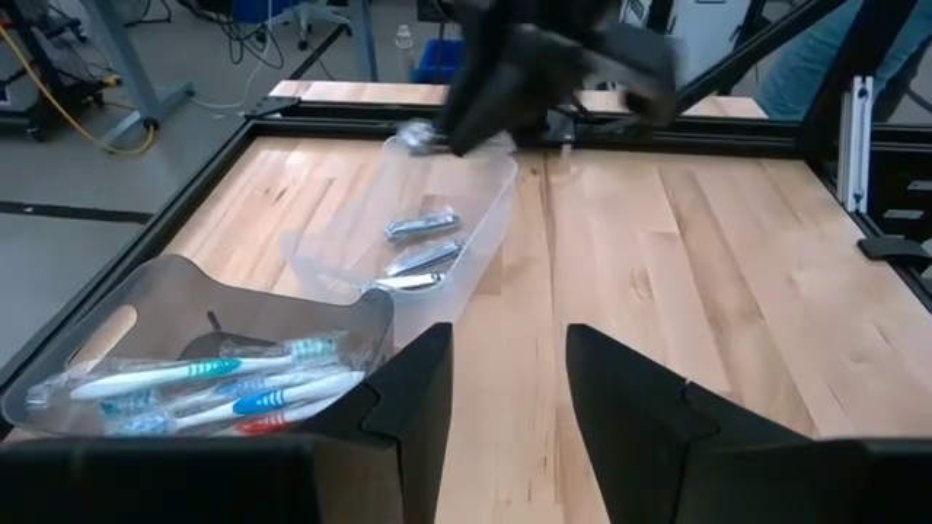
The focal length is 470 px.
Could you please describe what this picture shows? A gripper's two black jaws reach over a wooden work surface with a grey bin of wrapped toothbrushes and a clear bin of small shiny items, while a blurred dark robotic device hovers behind them.
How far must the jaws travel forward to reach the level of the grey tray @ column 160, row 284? Approx. 21.6 centimetres.
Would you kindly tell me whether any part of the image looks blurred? Yes, the dark device at the top centre is blurred, apparently by motion.
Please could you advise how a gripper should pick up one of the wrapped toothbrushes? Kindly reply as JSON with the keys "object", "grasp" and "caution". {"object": "wrapped toothbrush", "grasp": "close the jaws gently across the middle of the handle", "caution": "avoid snagging the plastic wrapping or lifting neighbouring toothbrushes"}
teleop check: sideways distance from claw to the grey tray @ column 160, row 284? 23.4 centimetres to the left.
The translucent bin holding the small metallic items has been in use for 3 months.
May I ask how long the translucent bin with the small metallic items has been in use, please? 3 months.
